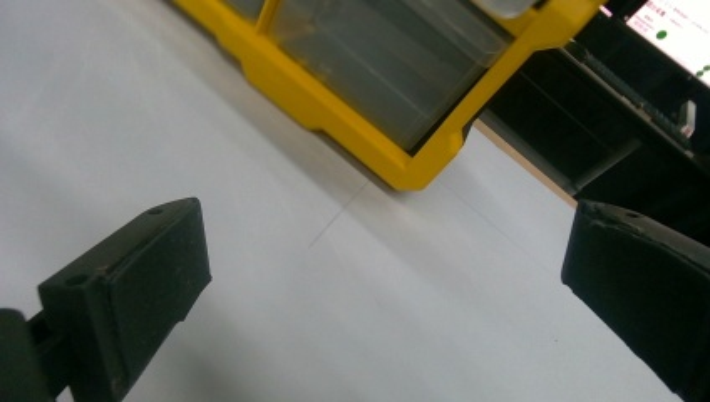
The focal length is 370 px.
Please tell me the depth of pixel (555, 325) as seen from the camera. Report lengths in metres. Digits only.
0.234

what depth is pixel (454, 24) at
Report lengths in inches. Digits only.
6.5

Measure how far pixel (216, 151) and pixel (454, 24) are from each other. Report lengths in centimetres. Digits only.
12.7

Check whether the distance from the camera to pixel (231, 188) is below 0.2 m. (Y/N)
Y

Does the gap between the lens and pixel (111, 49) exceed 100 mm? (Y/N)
Y

